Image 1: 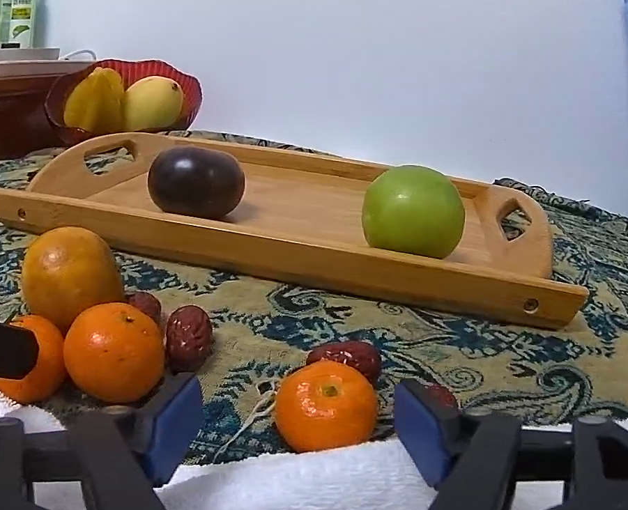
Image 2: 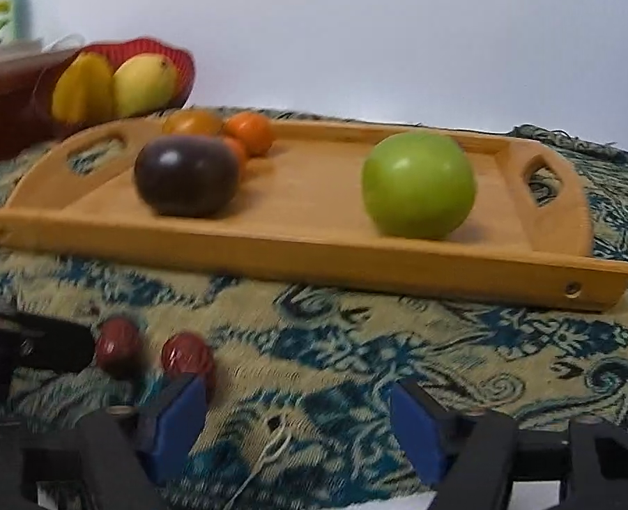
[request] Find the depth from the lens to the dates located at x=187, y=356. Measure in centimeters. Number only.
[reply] 18.8
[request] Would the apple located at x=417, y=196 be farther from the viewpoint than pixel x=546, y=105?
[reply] No.
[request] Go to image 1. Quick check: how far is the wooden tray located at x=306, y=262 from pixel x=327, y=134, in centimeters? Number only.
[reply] 58.4
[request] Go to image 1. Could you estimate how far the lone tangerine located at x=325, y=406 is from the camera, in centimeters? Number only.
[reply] 17.4
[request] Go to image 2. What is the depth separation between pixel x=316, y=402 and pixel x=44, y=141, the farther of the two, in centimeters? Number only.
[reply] 46.2
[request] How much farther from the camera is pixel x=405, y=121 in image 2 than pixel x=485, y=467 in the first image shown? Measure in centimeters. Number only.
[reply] 69.0
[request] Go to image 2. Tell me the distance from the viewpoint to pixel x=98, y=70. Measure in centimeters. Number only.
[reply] 53.2
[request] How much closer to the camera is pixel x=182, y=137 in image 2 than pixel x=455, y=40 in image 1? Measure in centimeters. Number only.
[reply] 44.4
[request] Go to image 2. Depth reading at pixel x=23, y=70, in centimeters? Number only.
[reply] 60.5
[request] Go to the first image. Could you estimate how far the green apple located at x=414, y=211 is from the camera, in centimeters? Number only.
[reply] 28.2
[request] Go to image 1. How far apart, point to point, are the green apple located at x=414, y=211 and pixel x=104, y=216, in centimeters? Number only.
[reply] 18.3
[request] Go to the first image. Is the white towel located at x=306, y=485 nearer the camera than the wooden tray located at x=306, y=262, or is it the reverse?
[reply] white towel
